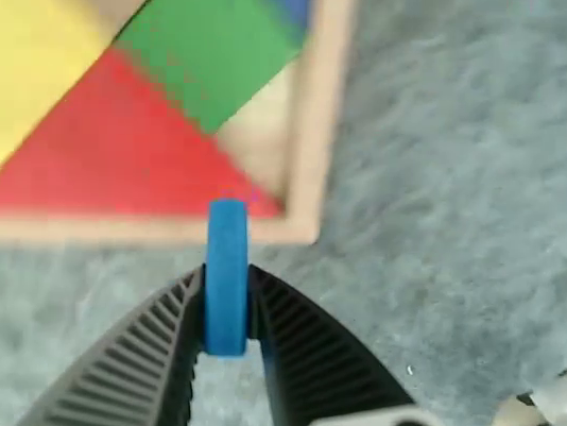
Need the farther of point (144, 403) and point (502, 111) from the camera.
(1) point (502, 111) (2) point (144, 403)
Answer:
(1)
Please tell me the depth of point (182, 333) as seen from the camera.
(1) 10 cm (2) 22 cm (3) 5 cm (4) 2 cm
Answer:
(1)
Which sits in front relative to the camera, point (408, 357) or point (263, 79)?
(1) point (263, 79) (2) point (408, 357)
Answer:
(1)
Estimate the distance between the camera and point (545, 180).
(1) 17 cm (2) 4 cm (3) 8 cm (4) 35 cm
Answer:
(1)
Let me know whether point (566, 314) is farther from the camera than 40 cm.
(1) Yes (2) No
Answer:
(2)
Roughly how far is point (263, 79) from point (144, 403) in the actual scene?
(1) 9 cm (2) 4 cm (3) 6 cm
Answer:
(1)
